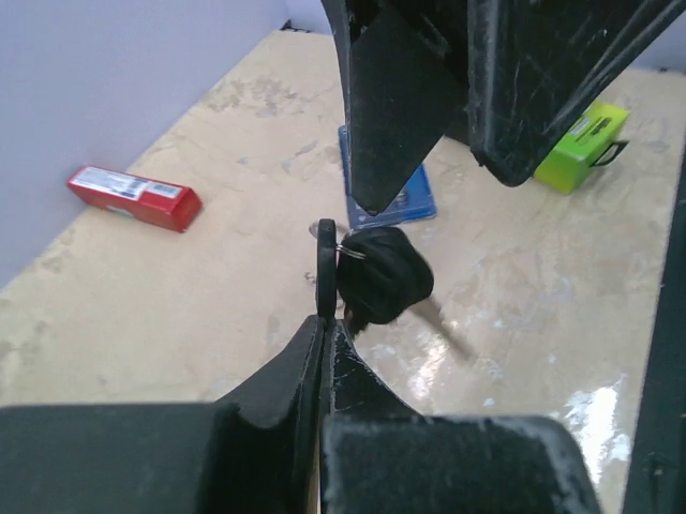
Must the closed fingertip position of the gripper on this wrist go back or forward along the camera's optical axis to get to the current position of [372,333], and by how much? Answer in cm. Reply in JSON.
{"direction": "forward", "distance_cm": 26.5}

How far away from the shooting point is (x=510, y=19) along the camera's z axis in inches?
3.22

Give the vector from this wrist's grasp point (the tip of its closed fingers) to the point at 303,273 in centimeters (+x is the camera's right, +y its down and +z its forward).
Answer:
(-4.3, -1.0, 32.0)

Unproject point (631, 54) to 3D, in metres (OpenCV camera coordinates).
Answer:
(0.060, -0.044, 0.088)

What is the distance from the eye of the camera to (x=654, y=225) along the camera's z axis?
428 millimetres

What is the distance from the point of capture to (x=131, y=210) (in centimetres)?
54.8

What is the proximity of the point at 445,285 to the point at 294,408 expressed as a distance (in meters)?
0.372

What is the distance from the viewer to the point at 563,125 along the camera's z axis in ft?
0.287

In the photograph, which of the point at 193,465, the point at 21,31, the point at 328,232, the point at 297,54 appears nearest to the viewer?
the point at 193,465

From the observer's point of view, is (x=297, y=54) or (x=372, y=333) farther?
(x=297, y=54)

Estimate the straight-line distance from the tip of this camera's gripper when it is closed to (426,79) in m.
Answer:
0.103

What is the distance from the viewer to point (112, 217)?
57.8 centimetres

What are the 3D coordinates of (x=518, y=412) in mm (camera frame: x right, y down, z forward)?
(142, 128, 349)

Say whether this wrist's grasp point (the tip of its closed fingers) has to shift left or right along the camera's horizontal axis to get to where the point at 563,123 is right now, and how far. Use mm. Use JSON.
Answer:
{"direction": "right", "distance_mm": 53}

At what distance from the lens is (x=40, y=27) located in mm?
494

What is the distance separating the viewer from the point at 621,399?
1.119 feet

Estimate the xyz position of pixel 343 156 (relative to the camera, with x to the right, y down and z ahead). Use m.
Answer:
(-0.009, -0.140, 0.567)

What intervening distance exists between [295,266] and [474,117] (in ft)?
1.318

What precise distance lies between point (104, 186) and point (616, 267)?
611 millimetres

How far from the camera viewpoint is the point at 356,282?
0.436ft

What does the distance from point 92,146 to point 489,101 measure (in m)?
0.653

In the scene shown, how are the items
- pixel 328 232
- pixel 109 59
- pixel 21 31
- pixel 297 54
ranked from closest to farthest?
1. pixel 328 232
2. pixel 21 31
3. pixel 109 59
4. pixel 297 54

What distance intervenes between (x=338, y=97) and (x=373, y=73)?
20.77 inches

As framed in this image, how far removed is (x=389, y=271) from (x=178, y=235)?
472mm

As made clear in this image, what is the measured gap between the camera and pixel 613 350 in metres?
0.364

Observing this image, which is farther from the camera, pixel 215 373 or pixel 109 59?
pixel 109 59
